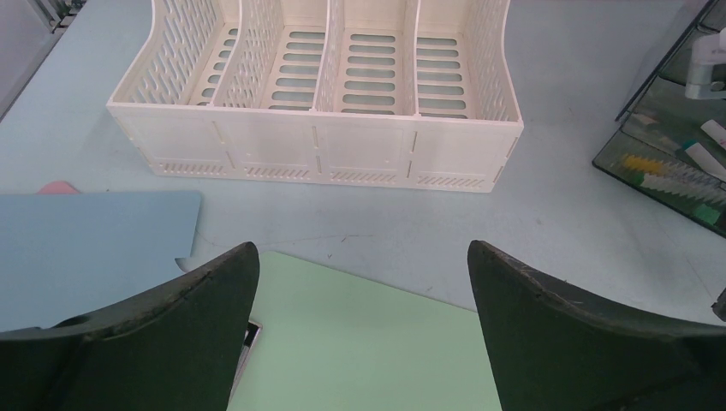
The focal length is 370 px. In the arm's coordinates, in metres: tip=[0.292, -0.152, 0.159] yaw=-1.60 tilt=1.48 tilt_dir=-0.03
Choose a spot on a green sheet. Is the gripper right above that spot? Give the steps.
Green sheet: pixel (366, 347)
Going straight down, the gripper lands at: (356, 345)
Error right in the picture ≈ 0.008 m
Error up in the picture ≈ -0.002 m
Picture right, in the arm's axes = (cos(yaw), sin(yaw)) = (cos(-1.60), sin(-1.60)) = (-0.029, -1.000)
Picture up, in the arm's axes = (-sin(yaw), cos(yaw)) = (1.000, -0.029)
Move = error right * picture right + error up * picture up = 0.008 * (-0.029, -1.000) + (-0.002) * (1.000, -0.029) = (-0.002, -0.008) m
Target = tip + move = (0.292, -0.152) + (-0.002, -0.008) = (0.290, -0.160) m
Length of the move = sqrt((-0.002)^2 + (-0.008)^2) = 0.008 m
Lined up (within 0.02 m)? 0.008 < 0.02, so yes
